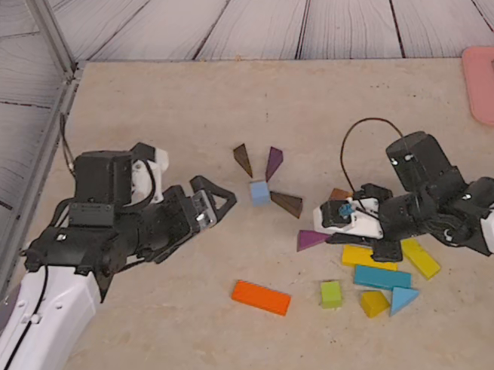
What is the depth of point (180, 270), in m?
0.939
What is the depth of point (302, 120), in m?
1.139
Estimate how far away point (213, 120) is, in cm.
114.3
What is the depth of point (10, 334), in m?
0.483
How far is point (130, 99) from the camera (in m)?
1.187
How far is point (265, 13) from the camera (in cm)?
117.6
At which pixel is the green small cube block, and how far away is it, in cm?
(331, 293), 88.0 cm
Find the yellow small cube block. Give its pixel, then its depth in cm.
(374, 304), 87.4 cm
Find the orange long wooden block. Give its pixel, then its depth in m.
(244, 293), 0.915 m
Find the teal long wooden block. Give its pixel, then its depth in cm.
(369, 276), 91.9 cm
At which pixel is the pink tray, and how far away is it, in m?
(483, 83), 1.199 m
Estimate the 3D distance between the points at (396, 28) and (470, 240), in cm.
64.8
